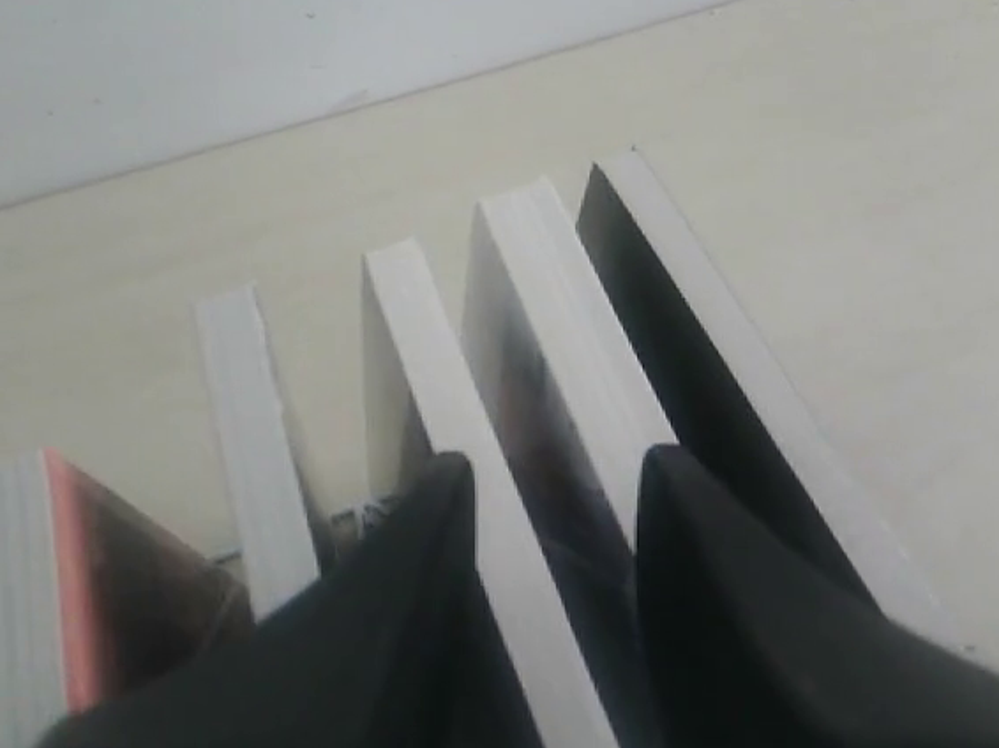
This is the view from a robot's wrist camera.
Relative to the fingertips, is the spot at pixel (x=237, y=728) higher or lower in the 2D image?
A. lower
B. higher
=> A.
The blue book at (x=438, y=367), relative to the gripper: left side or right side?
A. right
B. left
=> B.
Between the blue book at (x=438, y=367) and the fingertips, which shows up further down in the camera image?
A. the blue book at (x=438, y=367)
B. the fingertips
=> B.
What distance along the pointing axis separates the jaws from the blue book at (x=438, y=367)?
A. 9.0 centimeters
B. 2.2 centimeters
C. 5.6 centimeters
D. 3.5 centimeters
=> C.
